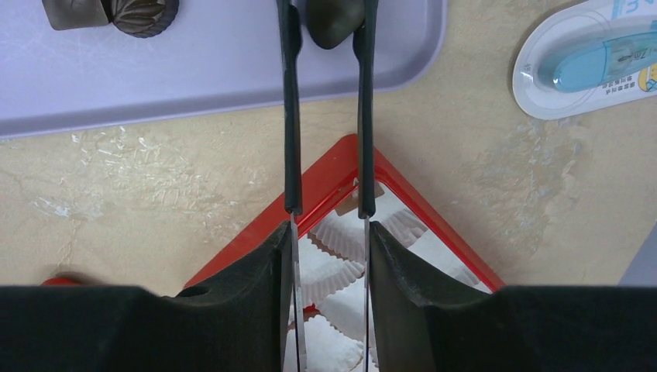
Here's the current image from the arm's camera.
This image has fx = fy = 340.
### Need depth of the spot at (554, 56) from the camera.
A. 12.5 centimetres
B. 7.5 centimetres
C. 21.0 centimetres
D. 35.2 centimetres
C

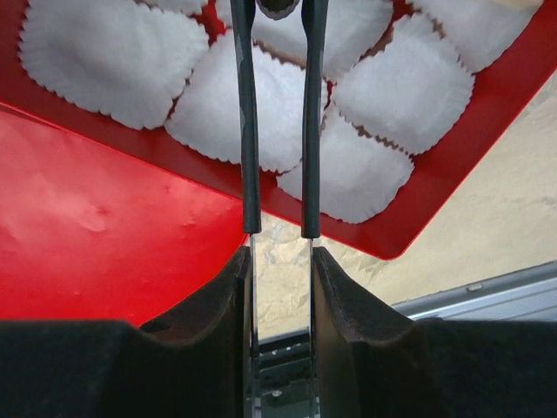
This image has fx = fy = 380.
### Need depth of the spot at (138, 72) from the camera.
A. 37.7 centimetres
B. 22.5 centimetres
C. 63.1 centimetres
B

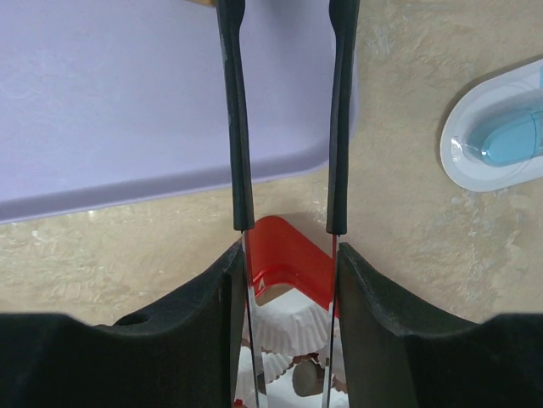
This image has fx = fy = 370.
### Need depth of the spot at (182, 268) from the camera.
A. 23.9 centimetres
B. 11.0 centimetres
A

